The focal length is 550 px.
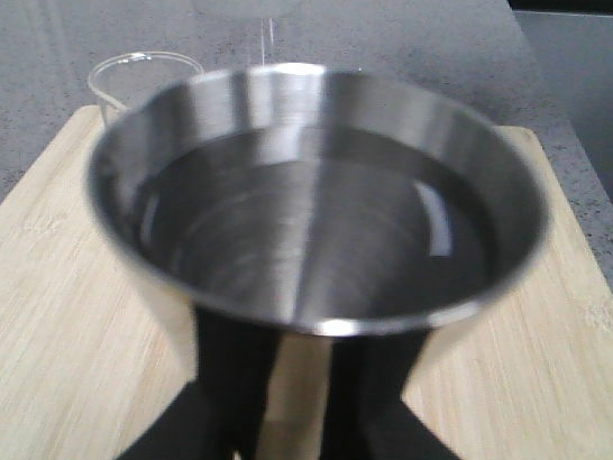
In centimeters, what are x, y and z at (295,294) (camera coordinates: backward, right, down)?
(-12.0, -0.2, 1.4)

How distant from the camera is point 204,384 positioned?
0.08 m

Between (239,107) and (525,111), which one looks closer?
(239,107)

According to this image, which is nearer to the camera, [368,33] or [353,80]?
[353,80]

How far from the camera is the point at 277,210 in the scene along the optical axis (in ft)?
0.38

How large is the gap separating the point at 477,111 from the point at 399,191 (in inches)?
11.83

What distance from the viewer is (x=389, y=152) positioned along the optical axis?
0.366ft

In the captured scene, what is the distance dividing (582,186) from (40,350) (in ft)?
0.95

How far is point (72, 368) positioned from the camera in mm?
196

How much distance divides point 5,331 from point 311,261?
148 mm

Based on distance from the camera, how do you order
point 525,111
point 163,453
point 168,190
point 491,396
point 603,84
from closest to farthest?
point 163,453, point 168,190, point 491,396, point 525,111, point 603,84

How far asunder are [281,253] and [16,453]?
0.392 feet

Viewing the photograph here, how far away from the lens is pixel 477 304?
0.256 ft

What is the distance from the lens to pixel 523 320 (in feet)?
0.72

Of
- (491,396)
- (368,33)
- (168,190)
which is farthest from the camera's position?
(368,33)

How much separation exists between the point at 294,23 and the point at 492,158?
447mm

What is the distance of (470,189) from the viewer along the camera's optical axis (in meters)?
0.10

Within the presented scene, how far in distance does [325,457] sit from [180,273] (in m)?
0.05

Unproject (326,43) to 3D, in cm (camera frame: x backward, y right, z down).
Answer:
(-47.2, 1.7, -16.0)

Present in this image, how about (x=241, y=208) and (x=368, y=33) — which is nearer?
(x=241, y=208)

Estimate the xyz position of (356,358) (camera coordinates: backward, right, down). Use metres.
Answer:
(-0.063, 0.006, 0.014)

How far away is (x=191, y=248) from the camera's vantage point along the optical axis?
0.360ft

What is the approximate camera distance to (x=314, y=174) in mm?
115
